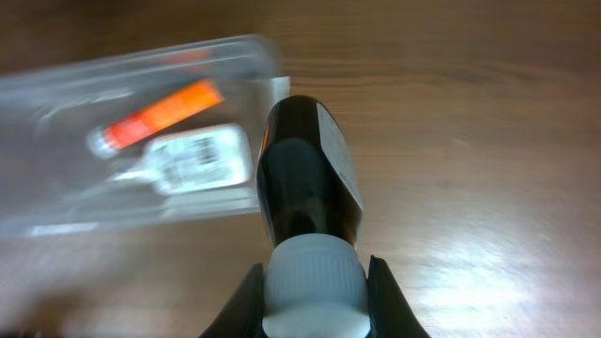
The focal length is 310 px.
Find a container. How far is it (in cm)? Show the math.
Pixel: (71, 192)
Edges: (131, 54), (151, 223)
Span in the image = √((151 - 131)² + (223 - 54)²) = 170 px
Actual span ≈ 19.3 cm
Distance from the camera = focal length · actual span / span in the image = 310 · 19.3 / 170 = 35.2 cm
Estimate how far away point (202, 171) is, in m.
0.308
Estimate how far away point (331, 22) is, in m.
0.307
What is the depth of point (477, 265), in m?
0.329
